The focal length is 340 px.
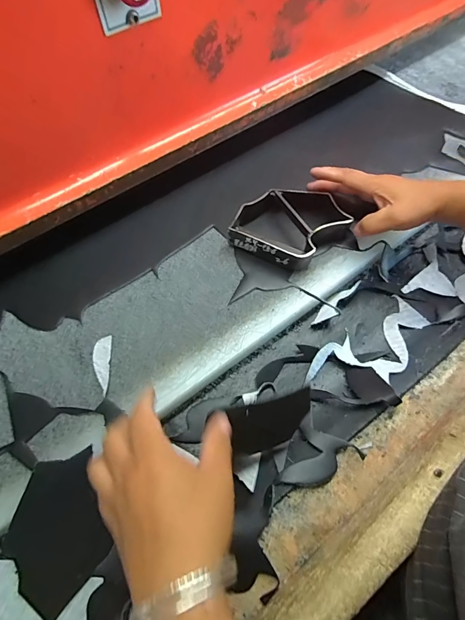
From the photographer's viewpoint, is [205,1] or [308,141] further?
[308,141]

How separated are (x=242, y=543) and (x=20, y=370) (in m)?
0.289

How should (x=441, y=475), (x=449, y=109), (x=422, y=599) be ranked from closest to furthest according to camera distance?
(x=422, y=599)
(x=441, y=475)
(x=449, y=109)

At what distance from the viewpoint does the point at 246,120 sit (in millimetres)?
468

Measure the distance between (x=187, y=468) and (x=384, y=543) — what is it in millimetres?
191

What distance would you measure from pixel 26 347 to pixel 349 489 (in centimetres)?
37.9

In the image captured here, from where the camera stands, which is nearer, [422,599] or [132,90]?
[422,599]

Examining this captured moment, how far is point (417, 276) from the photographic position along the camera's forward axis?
0.465 m

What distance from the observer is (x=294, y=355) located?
16.54 inches

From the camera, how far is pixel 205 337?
1.286ft

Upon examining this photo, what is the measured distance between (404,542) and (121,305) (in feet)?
1.196

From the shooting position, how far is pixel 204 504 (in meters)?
0.216

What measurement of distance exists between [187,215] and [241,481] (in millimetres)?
354

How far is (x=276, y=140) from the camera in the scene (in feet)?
1.719

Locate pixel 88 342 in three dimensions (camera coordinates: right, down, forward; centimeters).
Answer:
(-16.4, 3.7, 38.7)

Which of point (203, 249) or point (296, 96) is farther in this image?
point (296, 96)

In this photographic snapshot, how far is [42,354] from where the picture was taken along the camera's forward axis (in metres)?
0.380

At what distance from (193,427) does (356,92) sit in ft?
2.028

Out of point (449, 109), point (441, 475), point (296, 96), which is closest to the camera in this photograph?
point (441, 475)

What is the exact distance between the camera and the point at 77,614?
302 mm

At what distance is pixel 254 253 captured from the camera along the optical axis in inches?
17.10

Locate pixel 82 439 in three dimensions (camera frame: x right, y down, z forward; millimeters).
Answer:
(-151, 130, 342)

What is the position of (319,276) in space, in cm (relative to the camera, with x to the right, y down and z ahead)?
(11.0, -4.3, 42.9)
